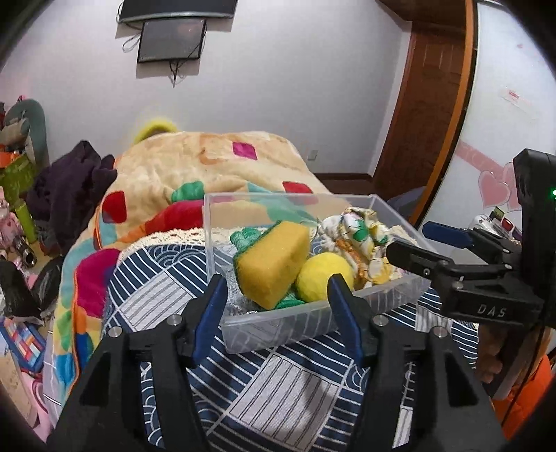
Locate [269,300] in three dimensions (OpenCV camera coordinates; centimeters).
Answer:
(-0.6, 5.1, 13.9)

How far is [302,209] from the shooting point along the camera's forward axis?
11.19 inches

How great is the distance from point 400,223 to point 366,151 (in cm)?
215.2

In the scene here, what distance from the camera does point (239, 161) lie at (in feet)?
2.041

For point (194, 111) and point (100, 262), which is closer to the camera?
point (100, 262)

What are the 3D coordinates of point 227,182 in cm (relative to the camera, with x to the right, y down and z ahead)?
(-12.9, -10.8, 52.2)

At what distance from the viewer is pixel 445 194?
1010 mm

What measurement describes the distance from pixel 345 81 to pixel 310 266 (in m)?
1.900

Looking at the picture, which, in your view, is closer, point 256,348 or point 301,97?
point 256,348

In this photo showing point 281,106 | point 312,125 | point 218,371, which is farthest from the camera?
point 312,125

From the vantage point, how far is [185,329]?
71mm

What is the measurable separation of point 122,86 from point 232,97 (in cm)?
76.8

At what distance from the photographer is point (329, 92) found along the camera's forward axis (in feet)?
4.916

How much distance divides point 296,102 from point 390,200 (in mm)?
1178

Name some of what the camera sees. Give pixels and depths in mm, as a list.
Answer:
- bin (398, 216): 270 mm
- yellow ball (322, 275): 161 mm

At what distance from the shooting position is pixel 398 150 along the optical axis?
6.088ft

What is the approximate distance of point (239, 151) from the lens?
0.677 m

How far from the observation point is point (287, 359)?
0.165 metres
